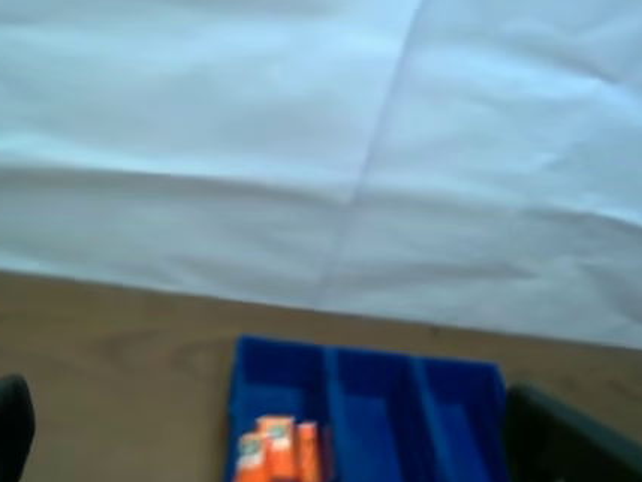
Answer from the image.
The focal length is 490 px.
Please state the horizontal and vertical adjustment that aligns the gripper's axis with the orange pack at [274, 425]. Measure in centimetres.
0.1 to the right, 32.7 down

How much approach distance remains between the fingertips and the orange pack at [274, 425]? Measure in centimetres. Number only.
28.5

